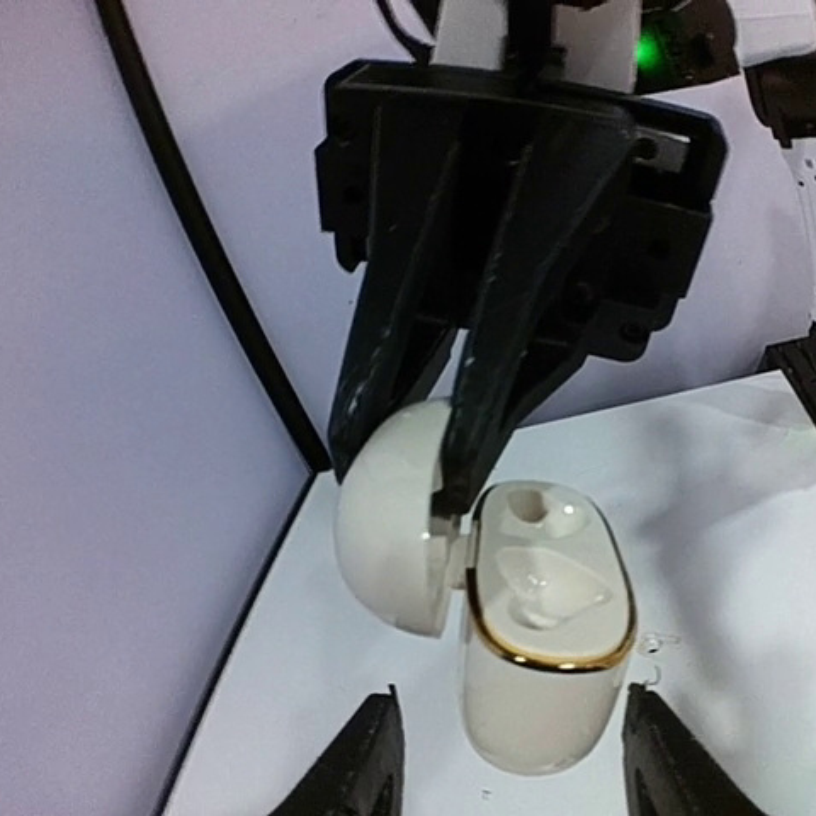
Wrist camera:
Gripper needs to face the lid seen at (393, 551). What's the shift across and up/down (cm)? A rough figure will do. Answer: Adjust 2cm left and 4cm up.
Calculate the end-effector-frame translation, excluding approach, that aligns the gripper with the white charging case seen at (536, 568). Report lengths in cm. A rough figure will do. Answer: That's 0cm right and 3cm up.
